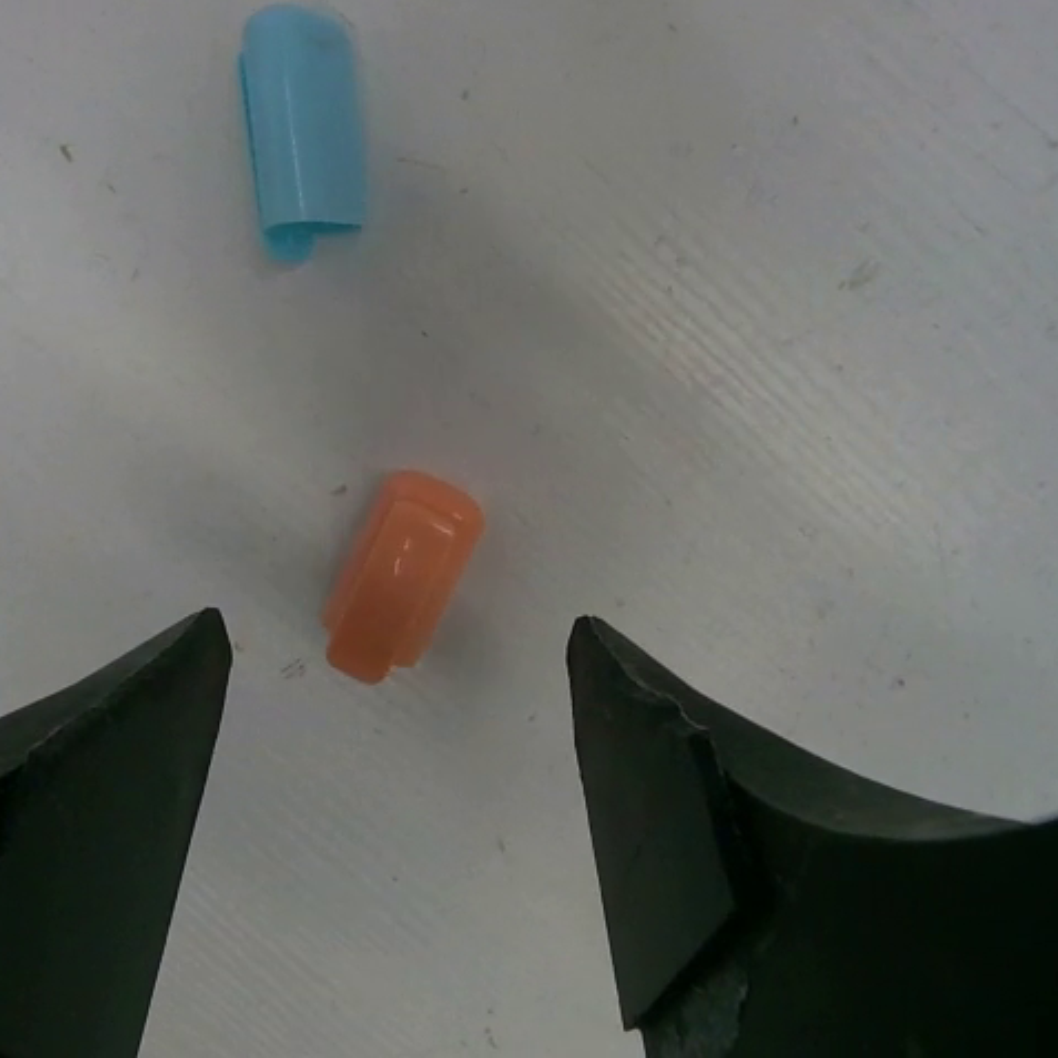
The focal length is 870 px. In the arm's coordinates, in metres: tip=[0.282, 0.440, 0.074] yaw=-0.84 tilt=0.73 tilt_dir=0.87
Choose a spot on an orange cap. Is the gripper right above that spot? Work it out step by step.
Orange cap: pixel (420, 535)
Where the gripper would land: (427, 585)
Error right in the image ~ -0.001 m
Error up in the image ~ 0.011 m
Image right, in the arm's axes = (cos(yaw), sin(yaw)) = (cos(-0.84), sin(-0.84)) = (0.667, -0.745)
Image up, in the arm's axes = (-sin(yaw), cos(yaw)) = (0.745, 0.667)
Move = error right * image right + error up * image up = -0.001 * (0.667, -0.745) + 0.011 * (0.745, 0.667) = (0.008, 0.008) m
New position = tip + move = (0.282, 0.440) + (0.008, 0.008) = (0.290, 0.448) m
Length of the move = sqrt(0.008**2 + 0.008**2) = 0.011 m
Lined up (within 0.02 m)? 0.011 < 0.02, so yes
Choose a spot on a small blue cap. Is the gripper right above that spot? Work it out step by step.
Small blue cap: pixel (296, 58)
Where the gripper would land: (427, 585)
Error right in the image ~ -0.024 m
Error up in the image ~ 0.103 m
Image right, in the arm's axes = (cos(yaw), sin(yaw)) = (cos(-0.84), sin(-0.84)) = (0.667, -0.745)
Image up, in the arm's axes = (-sin(yaw), cos(yaw)) = (0.745, 0.667)
Move = error right * image right + error up * image up = -0.024 * (0.667, -0.745) + 0.103 * (0.745, 0.667) = (0.061, 0.087) m
New position = tip + move = (0.282, 0.440) + (0.061, 0.087) = (0.343, 0.527) m
Length of the move = sqrt(0.061**2 + 0.087**2) = 0.106 m
Lined up (within 0.02 m)? 0.106 >= 0.02, so no
